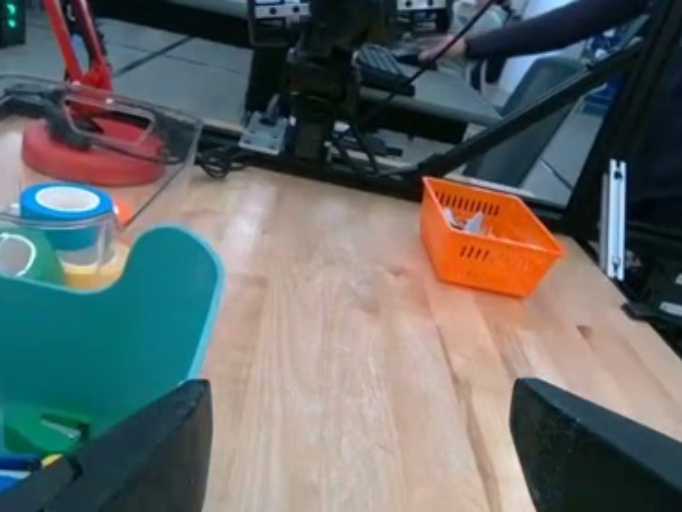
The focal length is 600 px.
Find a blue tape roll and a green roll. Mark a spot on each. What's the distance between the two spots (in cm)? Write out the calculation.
Blue tape roll: pixel (54, 202), depth ≈ 40.5 cm
Green roll: pixel (10, 257), depth ≈ 28.2 cm
Offset in the image plane ≈ 5.4 cm
Depth offset = 40.5 − 28.2 = 12.3 cm
Total distance = √(offset in the image plane² + depth offset²) = √(5.4² + 12.3²) = 13.4 cm
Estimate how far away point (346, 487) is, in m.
0.308
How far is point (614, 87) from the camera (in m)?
0.685
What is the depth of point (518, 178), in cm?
127.1
